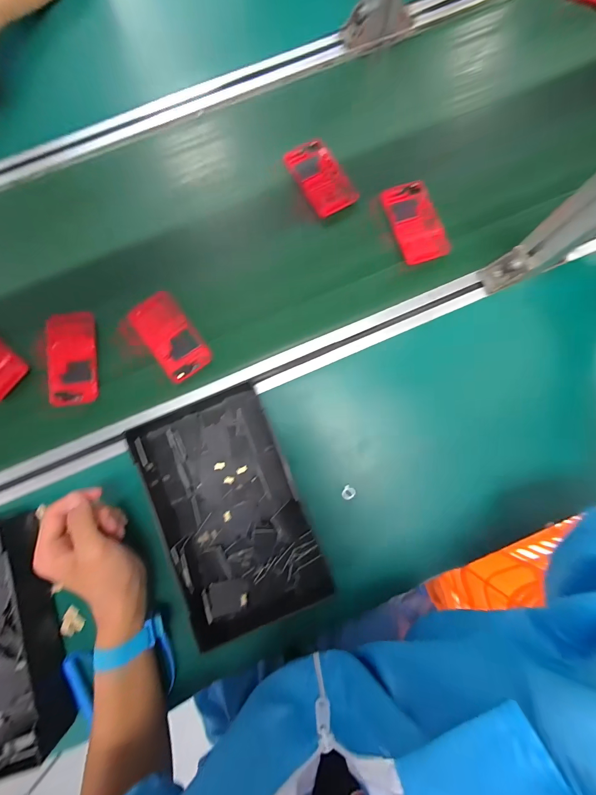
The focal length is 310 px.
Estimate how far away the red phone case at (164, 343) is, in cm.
42.5
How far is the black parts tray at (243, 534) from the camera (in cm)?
38.1
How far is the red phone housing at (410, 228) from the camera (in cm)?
44.4
